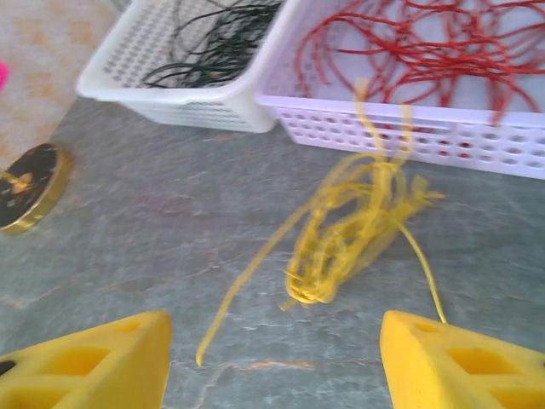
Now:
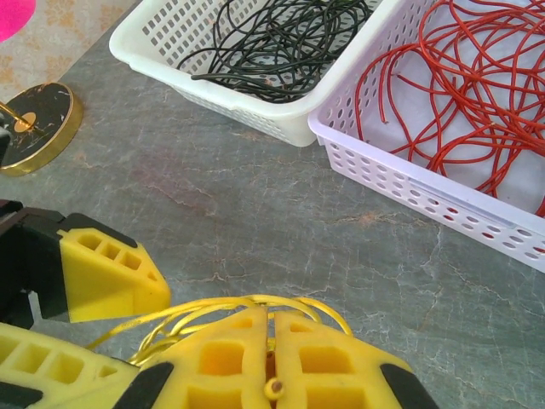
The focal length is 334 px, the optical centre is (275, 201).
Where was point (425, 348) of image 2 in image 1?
[414, 274]
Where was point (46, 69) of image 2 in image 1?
[35, 137]
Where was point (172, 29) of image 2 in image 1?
[131, 65]
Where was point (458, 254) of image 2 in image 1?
[426, 182]
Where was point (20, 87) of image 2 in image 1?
[15, 157]
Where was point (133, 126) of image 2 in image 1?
[116, 160]
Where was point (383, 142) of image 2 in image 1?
hidden
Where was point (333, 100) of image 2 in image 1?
[274, 75]
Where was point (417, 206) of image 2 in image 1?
[376, 149]
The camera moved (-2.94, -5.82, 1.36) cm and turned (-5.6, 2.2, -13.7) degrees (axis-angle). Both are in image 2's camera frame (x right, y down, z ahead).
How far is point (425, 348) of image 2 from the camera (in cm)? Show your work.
Same point in image 1: (414, 274)
Lens distortion: small
Without the rotation = (414, 274) rotated by (5.6, -2.2, 13.7) degrees = (380, 268)
Parallax in y = 268 − 348 = -80 px
Pixels from centre = 268 − 201 = 67 px
Depth = (focal length × move down − pixels from centre × move ahead) ÷ parallax = (334 × (-5.82) − 67 × 1.36) ÷ (-80) = (-1943.88 − 91.12) ÷ (-80) = -2035 ÷ (-80) = 25.4 cm
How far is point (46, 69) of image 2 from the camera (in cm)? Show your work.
Same point in image 1: (35, 137)
Lens distortion: small
Without the rotation = (35, 137) rotated by (5.6, -2.2, 13.7) degrees = (34, 40)
Parallax in y = 40 − 69 = -29 px
Pixels from centre = 40 − 201 = -161 px
Depth = (focal length × move down − pixels from centre × move ahead) ÷ parallax = (334 × (-5.82) − (-161) × 1.36) ÷ (-29) = (-1943.88 − (-218.96)) ÷ (-29) = -1724.92 ÷ (-29) = 59.5 cm
